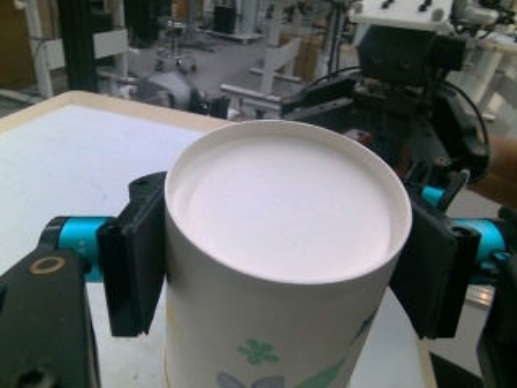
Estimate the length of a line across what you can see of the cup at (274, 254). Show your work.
True size ≈ 5.1 cm
Edges: (168, 254), (398, 254)
Size in the image = 398 − 168 = 230 px
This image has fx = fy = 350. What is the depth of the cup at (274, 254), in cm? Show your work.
Depth = focal length × true size / size in the image = 350 × 5.1 / 230 = 7.8 cm
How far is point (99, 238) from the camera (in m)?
0.075
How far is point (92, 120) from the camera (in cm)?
52.9
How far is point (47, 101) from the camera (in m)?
0.624
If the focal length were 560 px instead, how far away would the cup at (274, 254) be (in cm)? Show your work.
Depth = focal length × true size / size in the image = 560 × 5.1 / 230 = 12.4 cm
